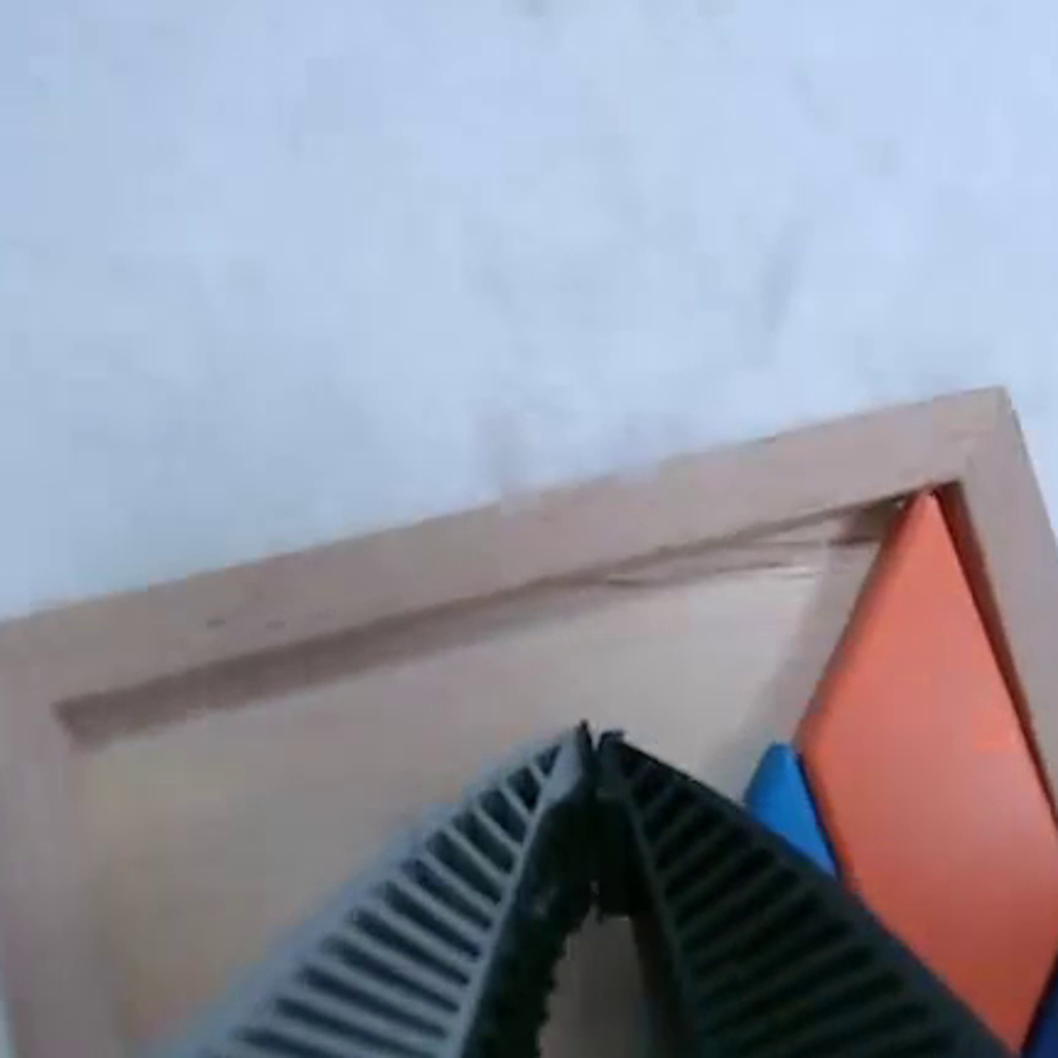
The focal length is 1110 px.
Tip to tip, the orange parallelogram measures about 51 millimeters.
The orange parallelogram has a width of 26 millimeters.
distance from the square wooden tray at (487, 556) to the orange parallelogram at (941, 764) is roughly 56 millimeters
